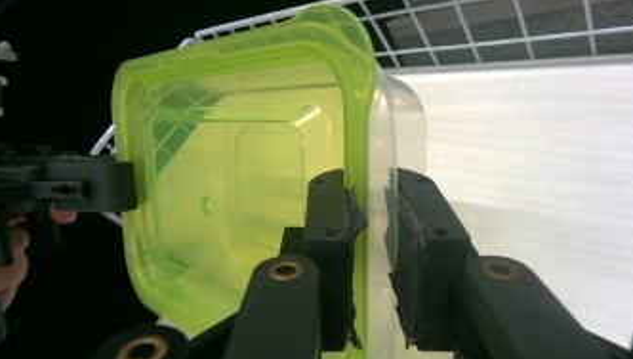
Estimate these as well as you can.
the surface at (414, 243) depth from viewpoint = 8 cm
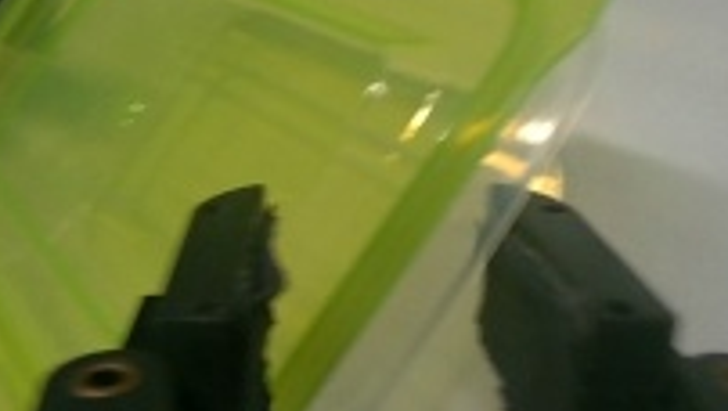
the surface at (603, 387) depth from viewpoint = 7 cm
